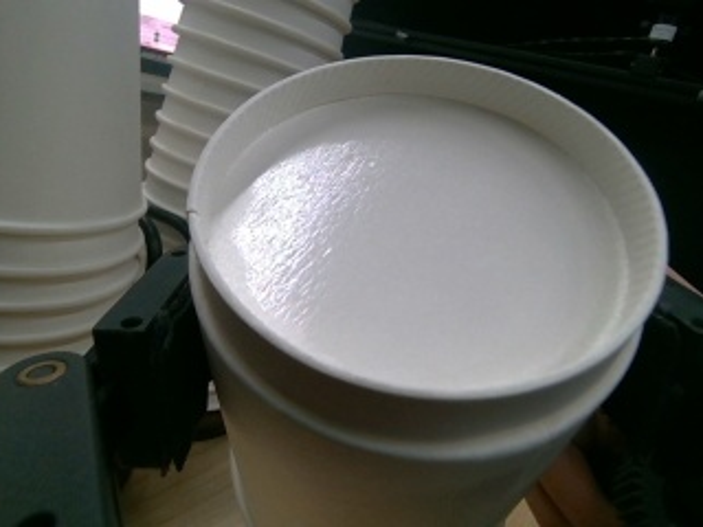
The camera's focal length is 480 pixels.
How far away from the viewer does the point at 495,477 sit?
Its depth is about 0.064 metres.
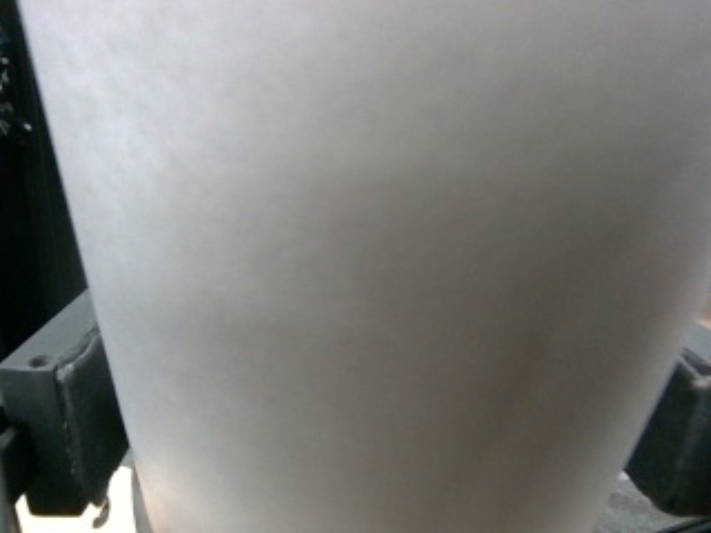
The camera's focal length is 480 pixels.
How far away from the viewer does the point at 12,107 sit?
Its depth is about 1.192 metres.
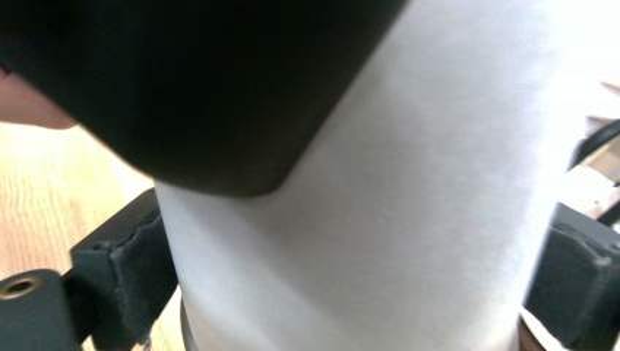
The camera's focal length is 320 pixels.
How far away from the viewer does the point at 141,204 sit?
Its depth is about 0.073 metres.
